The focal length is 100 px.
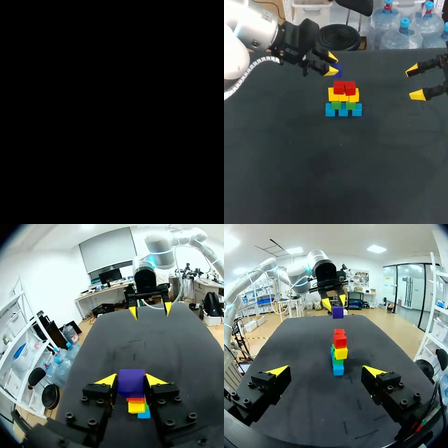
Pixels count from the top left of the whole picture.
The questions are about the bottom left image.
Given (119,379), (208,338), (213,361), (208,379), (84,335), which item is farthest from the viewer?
(84,335)

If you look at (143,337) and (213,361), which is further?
(143,337)

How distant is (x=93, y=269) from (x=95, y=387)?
11.854 feet

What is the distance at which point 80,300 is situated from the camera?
2914 millimetres

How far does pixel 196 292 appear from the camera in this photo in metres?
1.287

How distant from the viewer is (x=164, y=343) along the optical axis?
1.177ft

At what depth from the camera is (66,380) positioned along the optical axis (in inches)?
15.11

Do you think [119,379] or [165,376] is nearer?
[119,379]

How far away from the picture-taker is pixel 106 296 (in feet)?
10.284

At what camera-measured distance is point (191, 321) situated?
39.4 centimetres

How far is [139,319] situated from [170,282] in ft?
8.545

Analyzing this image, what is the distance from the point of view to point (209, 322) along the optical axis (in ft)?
3.549

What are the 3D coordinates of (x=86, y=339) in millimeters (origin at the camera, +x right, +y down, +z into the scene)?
(-155, 20, 585)

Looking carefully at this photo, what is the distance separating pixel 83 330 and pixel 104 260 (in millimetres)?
2350

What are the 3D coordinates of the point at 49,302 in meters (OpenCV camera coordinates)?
(-1.530, -0.774, 1.896)

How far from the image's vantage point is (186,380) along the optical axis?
0.696 ft

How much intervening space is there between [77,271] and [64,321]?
1656 mm

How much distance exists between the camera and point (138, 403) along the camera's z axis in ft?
0.507

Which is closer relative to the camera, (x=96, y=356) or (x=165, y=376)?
(x=165, y=376)

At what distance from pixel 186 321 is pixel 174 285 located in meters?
2.556

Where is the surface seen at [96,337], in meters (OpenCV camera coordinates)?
(-0.088, 0.009, 0.562)

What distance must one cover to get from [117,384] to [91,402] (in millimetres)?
42

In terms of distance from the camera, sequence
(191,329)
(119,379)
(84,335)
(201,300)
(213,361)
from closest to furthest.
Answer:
(119,379), (213,361), (191,329), (201,300), (84,335)
